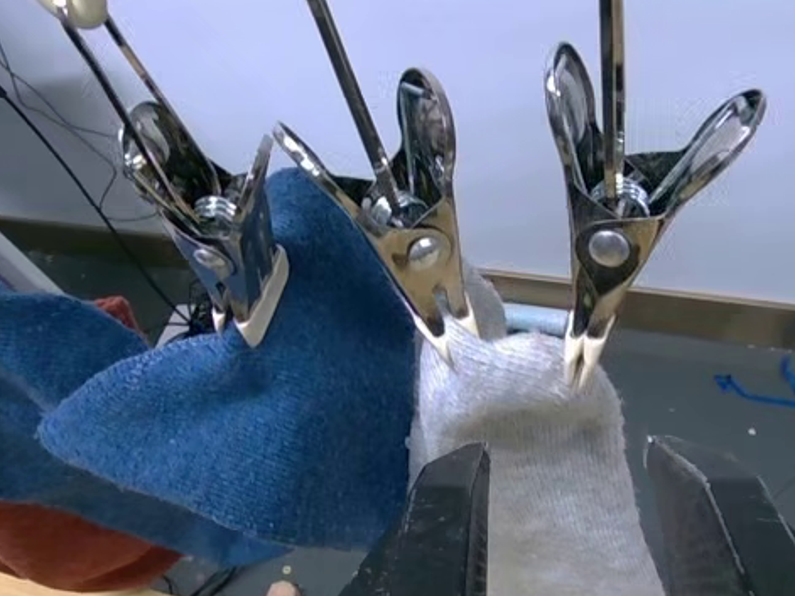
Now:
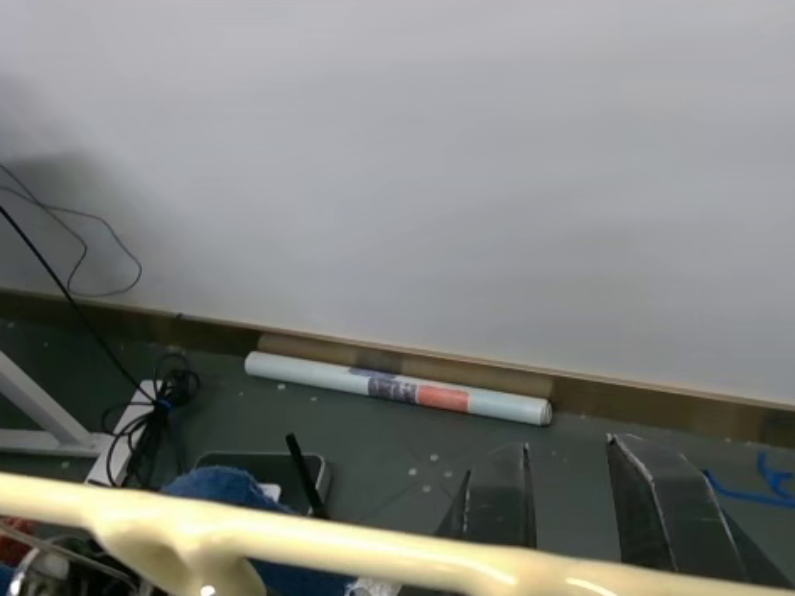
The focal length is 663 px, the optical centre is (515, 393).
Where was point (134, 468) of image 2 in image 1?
hidden
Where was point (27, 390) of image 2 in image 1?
hidden
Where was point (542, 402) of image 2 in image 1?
[568, 314]
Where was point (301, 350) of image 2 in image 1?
hidden
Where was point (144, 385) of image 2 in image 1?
[179, 308]
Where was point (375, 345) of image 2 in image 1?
hidden
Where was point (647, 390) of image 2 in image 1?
[670, 298]
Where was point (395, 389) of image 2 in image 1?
hidden
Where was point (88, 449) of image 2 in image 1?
hidden
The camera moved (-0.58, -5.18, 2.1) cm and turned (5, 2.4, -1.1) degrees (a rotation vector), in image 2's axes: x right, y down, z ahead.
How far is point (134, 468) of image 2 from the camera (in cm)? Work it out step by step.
Same point in image 1: hidden, so can't triangulate
Estimated depth ≈ 112.1 cm
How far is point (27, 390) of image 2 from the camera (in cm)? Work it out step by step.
Same point in image 1: hidden, so can't triangulate
Estimated depth ≈ 102.5 cm
